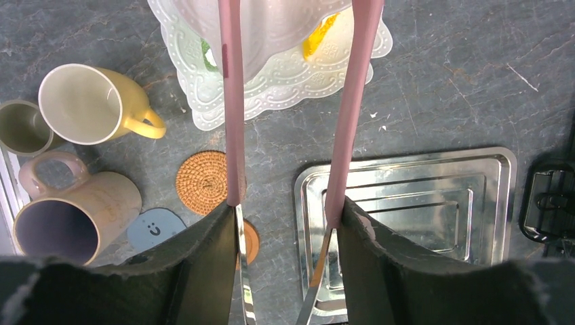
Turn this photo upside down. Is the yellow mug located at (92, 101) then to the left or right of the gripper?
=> right
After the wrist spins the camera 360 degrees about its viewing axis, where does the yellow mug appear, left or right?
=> left
